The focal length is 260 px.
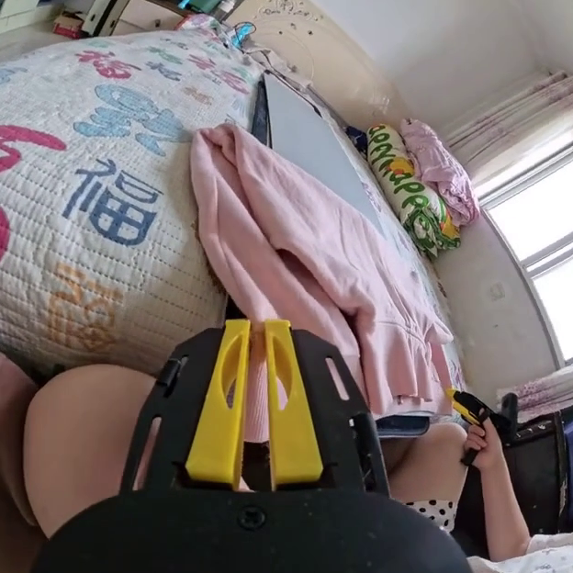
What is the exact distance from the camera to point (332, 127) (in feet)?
7.633

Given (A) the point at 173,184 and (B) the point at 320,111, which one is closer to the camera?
(A) the point at 173,184

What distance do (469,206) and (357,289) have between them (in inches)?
106.25

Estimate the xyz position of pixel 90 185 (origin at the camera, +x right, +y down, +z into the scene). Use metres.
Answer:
(-0.246, -0.138, 0.259)

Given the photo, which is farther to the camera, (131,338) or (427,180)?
(427,180)

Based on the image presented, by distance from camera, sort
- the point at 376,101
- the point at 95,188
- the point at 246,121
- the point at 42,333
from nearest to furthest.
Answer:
the point at 42,333 → the point at 95,188 → the point at 246,121 → the point at 376,101

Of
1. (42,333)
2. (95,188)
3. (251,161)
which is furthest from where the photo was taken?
(251,161)

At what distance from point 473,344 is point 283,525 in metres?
2.788

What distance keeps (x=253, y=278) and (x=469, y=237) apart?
118.72 inches

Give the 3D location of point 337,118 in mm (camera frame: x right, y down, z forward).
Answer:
(690, -2138, 2928)

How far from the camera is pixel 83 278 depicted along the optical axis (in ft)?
0.746

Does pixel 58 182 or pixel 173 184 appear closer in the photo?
pixel 58 182

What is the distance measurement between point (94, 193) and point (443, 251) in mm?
3195

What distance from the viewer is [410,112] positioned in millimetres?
2928

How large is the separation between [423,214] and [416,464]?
215.1 cm

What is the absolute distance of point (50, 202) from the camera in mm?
209

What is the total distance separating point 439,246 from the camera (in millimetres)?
2555

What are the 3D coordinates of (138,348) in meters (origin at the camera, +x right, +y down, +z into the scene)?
(-0.187, 0.076, 0.285)

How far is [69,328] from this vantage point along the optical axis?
228mm

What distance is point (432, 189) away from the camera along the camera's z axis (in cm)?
217.0

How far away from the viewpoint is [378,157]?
261.3 cm

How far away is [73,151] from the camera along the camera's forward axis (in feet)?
0.840

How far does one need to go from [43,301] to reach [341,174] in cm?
112.4
